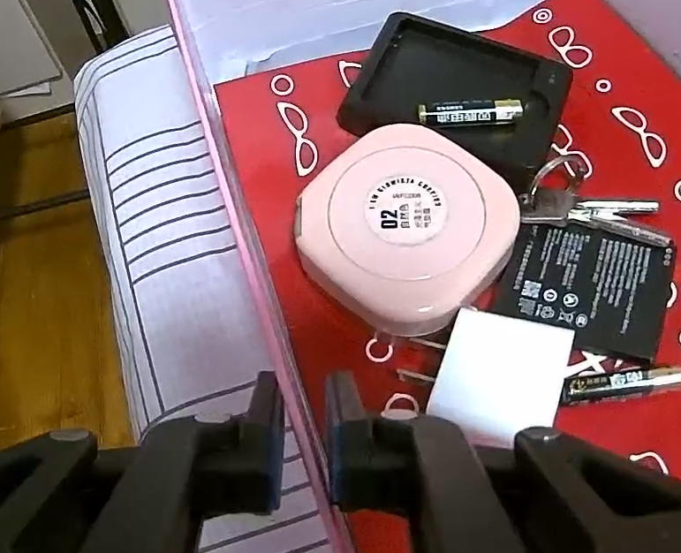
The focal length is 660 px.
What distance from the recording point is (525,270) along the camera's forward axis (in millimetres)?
237

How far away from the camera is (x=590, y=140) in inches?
10.30

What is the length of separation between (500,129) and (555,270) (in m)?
0.063

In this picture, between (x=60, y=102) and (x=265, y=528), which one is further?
(x=60, y=102)

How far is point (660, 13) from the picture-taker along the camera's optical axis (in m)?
0.256

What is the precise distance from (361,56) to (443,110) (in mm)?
56

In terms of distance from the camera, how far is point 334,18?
286 millimetres

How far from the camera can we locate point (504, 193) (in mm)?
236

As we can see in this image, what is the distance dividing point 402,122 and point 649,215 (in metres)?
0.107

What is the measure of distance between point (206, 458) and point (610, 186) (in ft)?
0.685

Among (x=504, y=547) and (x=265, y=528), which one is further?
(x=265, y=528)

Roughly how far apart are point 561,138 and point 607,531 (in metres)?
0.224

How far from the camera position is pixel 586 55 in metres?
0.281

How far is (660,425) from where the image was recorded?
20.3cm

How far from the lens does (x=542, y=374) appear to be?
0.673 ft

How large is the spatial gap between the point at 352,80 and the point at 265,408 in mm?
201

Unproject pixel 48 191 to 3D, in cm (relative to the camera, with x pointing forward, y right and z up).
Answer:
(114.3, -54.7, 15.6)

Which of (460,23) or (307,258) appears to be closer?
(307,258)

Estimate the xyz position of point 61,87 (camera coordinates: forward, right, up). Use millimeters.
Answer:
(1182, -550, 372)

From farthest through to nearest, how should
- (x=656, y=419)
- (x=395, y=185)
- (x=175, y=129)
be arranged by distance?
(x=175, y=129) > (x=395, y=185) > (x=656, y=419)

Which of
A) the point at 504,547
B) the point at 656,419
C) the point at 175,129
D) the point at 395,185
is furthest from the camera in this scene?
the point at 175,129

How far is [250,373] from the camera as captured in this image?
24.0 cm

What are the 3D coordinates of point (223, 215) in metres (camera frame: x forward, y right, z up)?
(0.274, -0.049, 0.026)
